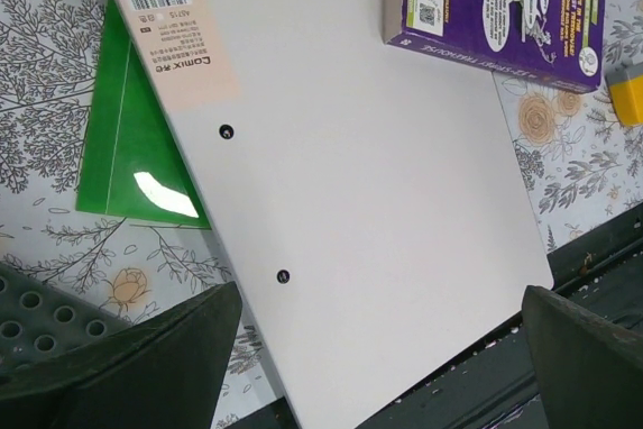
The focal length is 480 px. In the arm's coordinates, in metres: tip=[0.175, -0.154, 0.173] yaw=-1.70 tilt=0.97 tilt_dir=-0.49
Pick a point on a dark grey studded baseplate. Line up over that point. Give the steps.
Dark grey studded baseplate: at (18, 322)
Where the gripper would land: (269, 270)
Gap right in the picture ≈ -0.120 m
Gap up in the picture ≈ -0.024 m
Picture right, in the arm's axes = (cos(yaw), sin(yaw)) = (cos(-1.70), sin(-1.70)) = (-0.129, -0.992)
Picture up, in the arm's axes = (-sin(yaw), cos(yaw)) = (0.992, -0.129)
Move = gap right · picture right + gap up · picture up = -0.120 · (-0.129, -0.992) + (-0.024) · (0.992, -0.129) = (-0.008, 0.122) m
Goal = tip + move = (0.175, -0.154) + (-0.008, 0.122) = (0.167, -0.032) m
Distance to move = √((-0.008)² + 0.122²) = 0.122 m
Lined up to begin with (within 0.02 m)? 0.122 ≥ 0.02, so no
